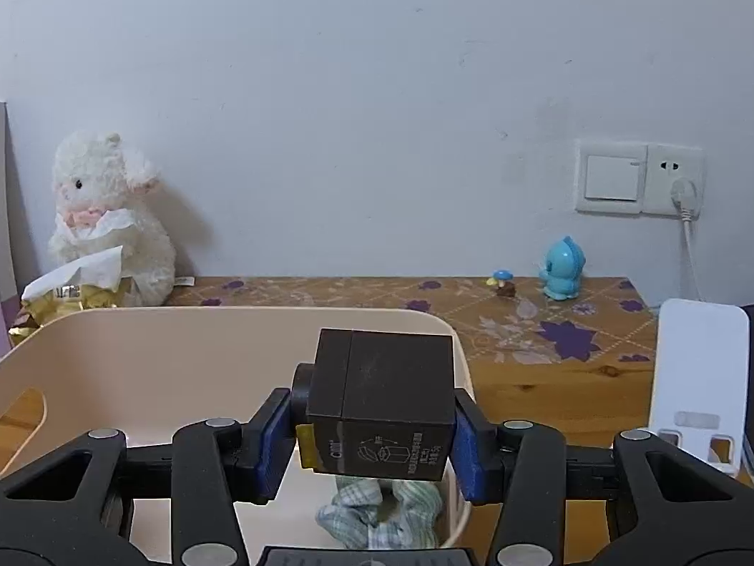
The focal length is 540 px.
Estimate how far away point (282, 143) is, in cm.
59.6
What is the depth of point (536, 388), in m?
0.428
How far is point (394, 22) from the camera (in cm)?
52.7
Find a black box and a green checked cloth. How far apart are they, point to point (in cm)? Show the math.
Black box: pixel (380, 403), depth ≈ 11.9 cm
Green checked cloth: pixel (352, 516), depth ≈ 28.2 cm
Difference across the image ≈ 10.7 cm
Depth difference = 28.2 − 11.9 = 16.3 cm
Straight-line distance = √(difference across the image² + depth difference²) = √(10.7² + 16.3²) = 19.5 cm
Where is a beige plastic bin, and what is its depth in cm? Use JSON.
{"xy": [142, 371], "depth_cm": 35.9}
